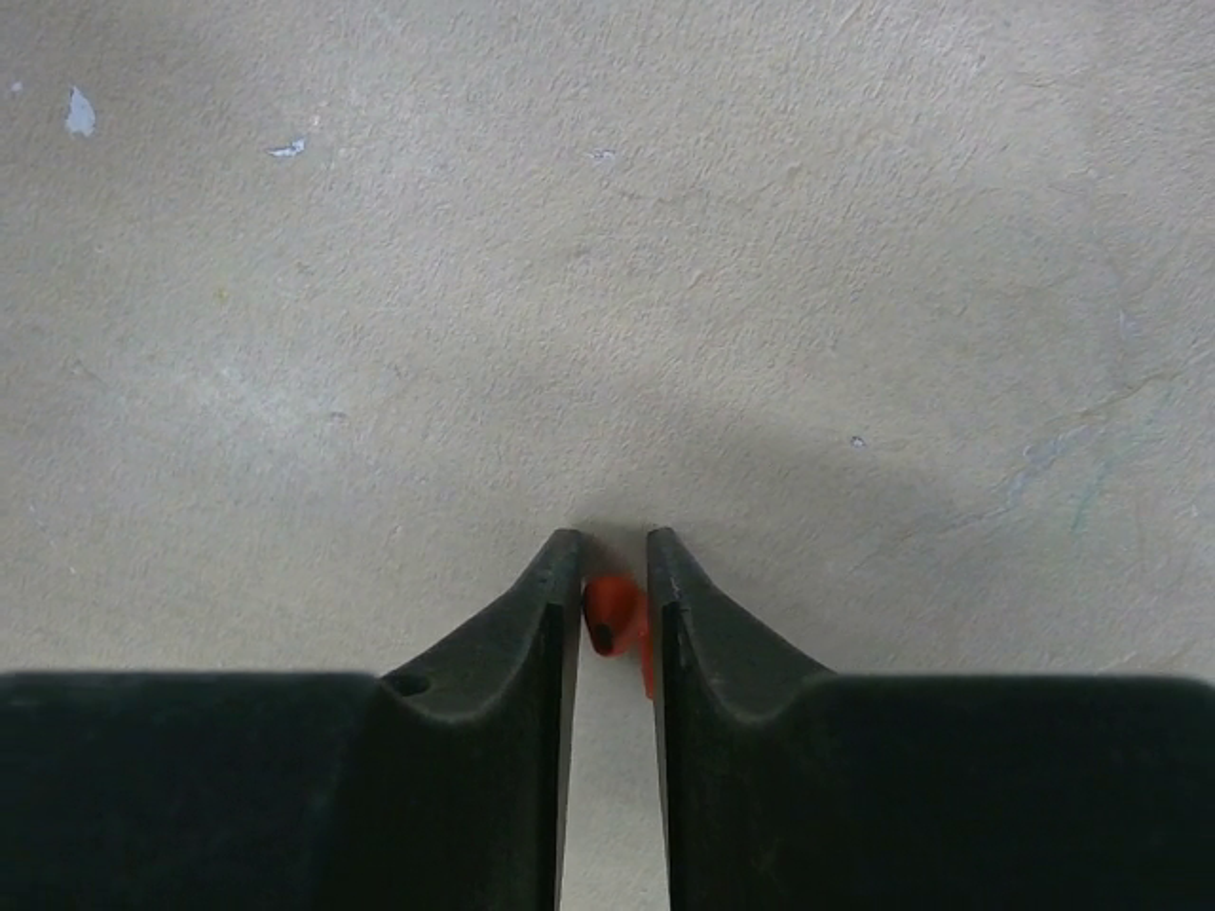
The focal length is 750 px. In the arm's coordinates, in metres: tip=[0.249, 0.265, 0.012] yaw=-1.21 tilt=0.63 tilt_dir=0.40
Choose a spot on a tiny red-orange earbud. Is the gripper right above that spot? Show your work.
Tiny red-orange earbud: at (614, 617)
Where the gripper would land: (614, 540)
Gap right in the image: about 0.000 m
Gap up in the image: about -0.015 m
Image right, in the arm's axes = (cos(yaw), sin(yaw)) = (cos(-1.21), sin(-1.21)) = (0.353, -0.936)
Image up, in the arm's axes = (-sin(yaw), cos(yaw)) = (0.936, 0.353)
Move = gap right * image right + gap up * image up = 0.000 * (0.353, -0.936) + (-0.015) * (0.936, 0.353) = (-0.014, -0.005) m
Target = tip + move = (0.249, 0.265) + (-0.014, -0.005) = (0.235, 0.260) m
Length of the move = sqrt((-0.014)^2 + (-0.005)^2) = 0.015 m
Lined up (within 0.02 m)? 0.015 < 0.02, so yes
